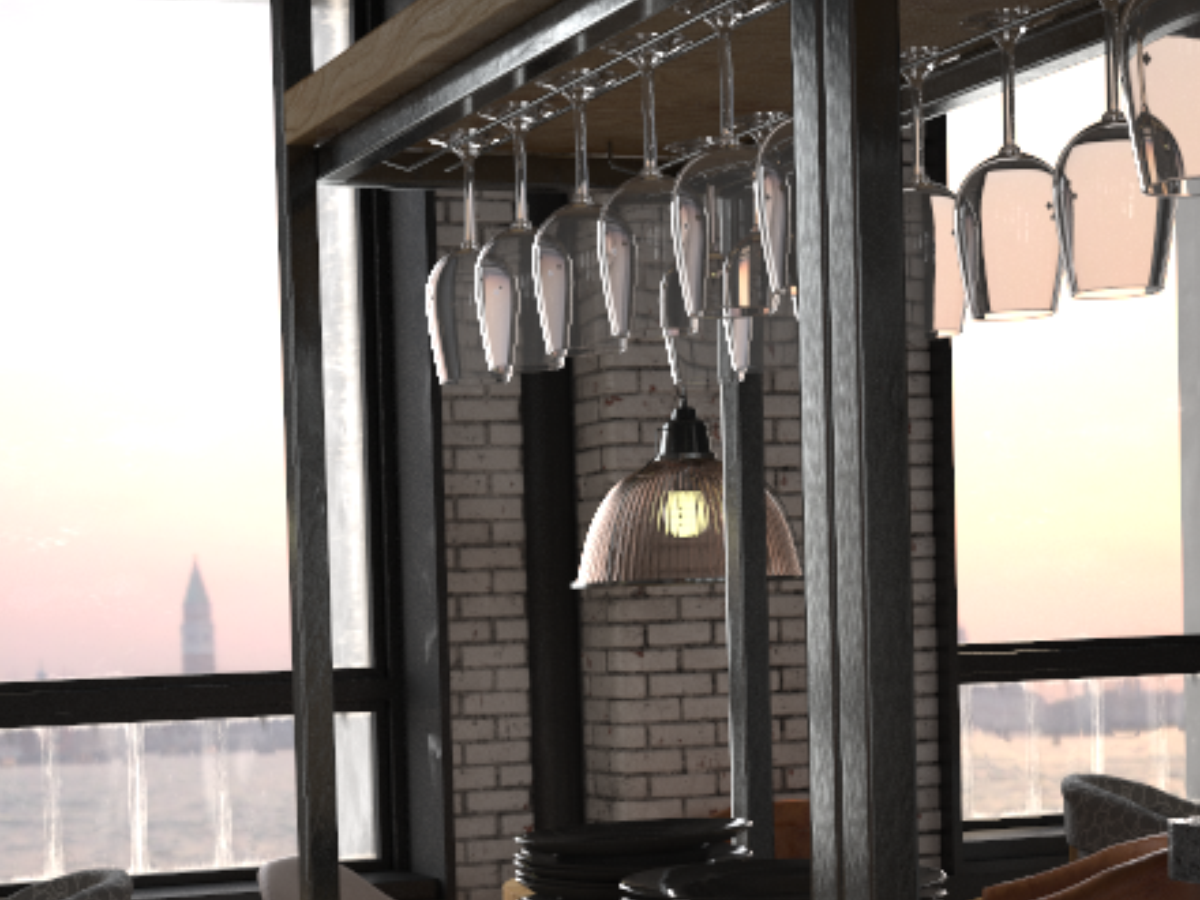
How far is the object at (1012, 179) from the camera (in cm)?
218.9
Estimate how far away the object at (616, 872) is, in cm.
265.1
